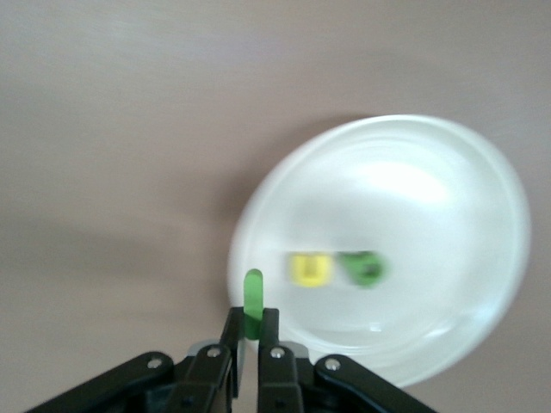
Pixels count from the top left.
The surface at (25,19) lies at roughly 18.1 centimeters from the camera.
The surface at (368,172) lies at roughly 21.9 centimeters from the camera.
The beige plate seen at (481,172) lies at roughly 21.7 centimeters from the camera.
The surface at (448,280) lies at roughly 24.8 centimeters from the camera.
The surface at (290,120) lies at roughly 21.1 centimeters from the camera.
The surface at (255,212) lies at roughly 20.1 centimeters from the camera.
